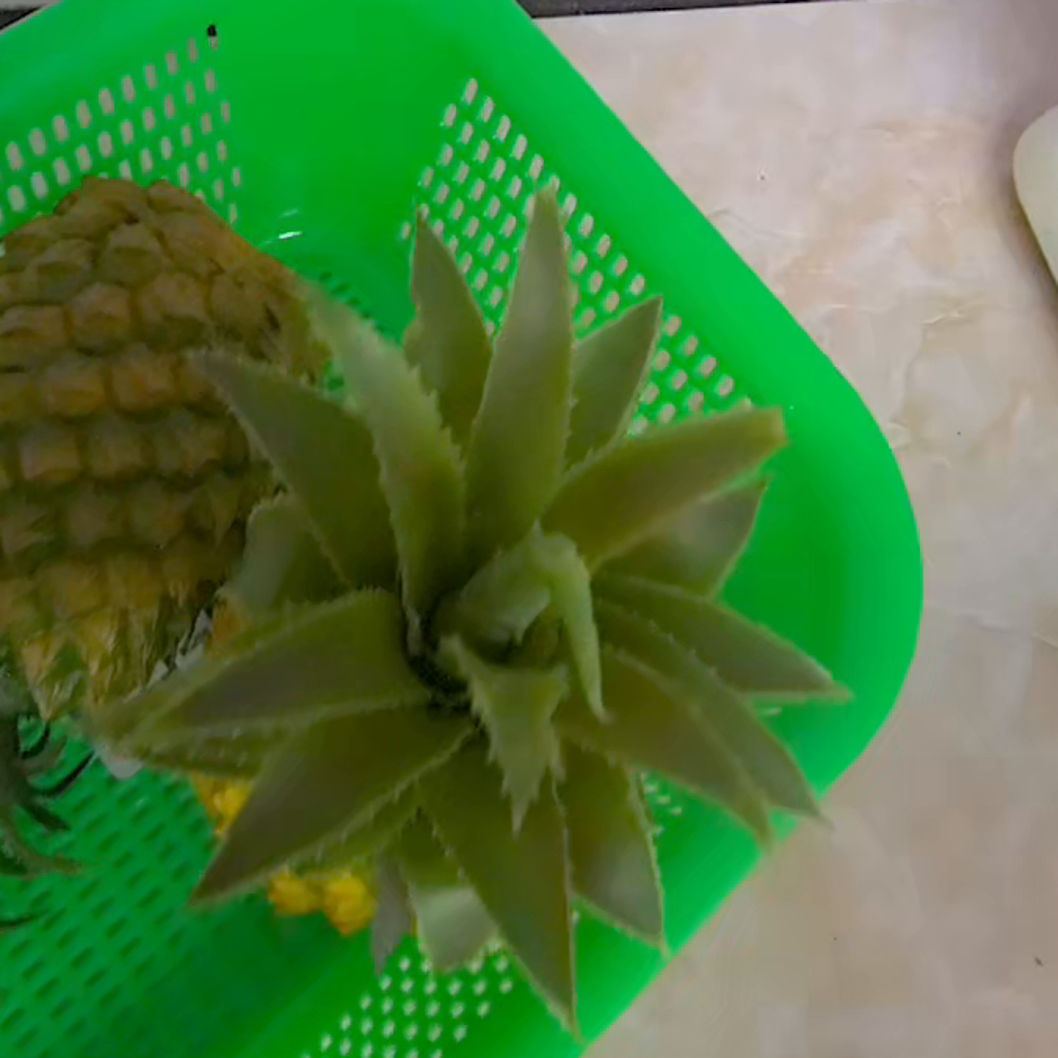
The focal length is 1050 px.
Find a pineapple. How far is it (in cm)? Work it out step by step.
Location: (494, 652)
Opposite edges: (216, 850), (687, 420)
Size in the image = sqrt((687 - 216)^2 + (850 - 420)^2) = 638 px
Physical size ≈ 7.5 cm
Depth = focal length * physical size / size in the image = 1050 * 7.5 / 638 = 12.3 cm
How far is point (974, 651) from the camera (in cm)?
37.4
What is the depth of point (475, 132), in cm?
31.4
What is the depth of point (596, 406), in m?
0.16
